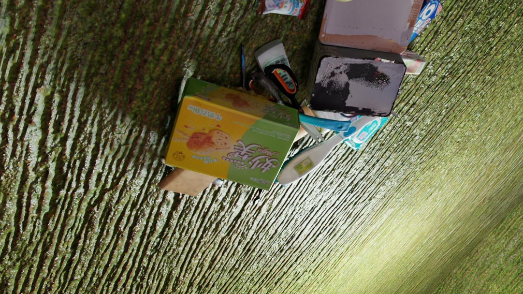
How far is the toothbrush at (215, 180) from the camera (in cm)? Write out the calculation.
Edge pixels: (161, 161), (223, 183)
Actual size parallel to the image plane ≈ 13.9 cm
Size in the image = √((223 − 161)² + (183 − 161)²) = 66 px
Focal length ≈ 440 px
Depth = focal length × actual size / size in the image = 440 × 13.9 / 66 = 92.7 cm
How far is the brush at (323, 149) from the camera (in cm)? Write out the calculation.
Edge pixels: (277, 181), (376, 116)
Actual size parallel to the image plane ≈ 27.8 cm
Size in the image = √((376 − 277)² + (181 − 116)²) = 118 px
Depth = focal length × actual size / size in the image = 440 × 27.8 / 118 = 103.7 cm
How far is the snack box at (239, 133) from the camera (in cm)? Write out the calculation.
Edge pixels: (175, 118), (288, 152)
Actual size parallel to the image plane ≈ 21.5 cm
Size in the image = √((288 − 175)² + (152 − 118)²) = 118 px
Depth = focal length × actual size / size in the image = 440 × 21.5 / 118 = 80.2 cm
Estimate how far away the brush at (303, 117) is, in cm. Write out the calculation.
Edge pixels: (232, 88), (348, 126)
Actual size parallel to the image plane ≈ 23.2 cm
Size in the image = √((348 − 232)² + (126 − 88)²) = 122 px
Depth = focal length × actual size / size in the image = 440 × 23.2 / 122 = 83.7 cm
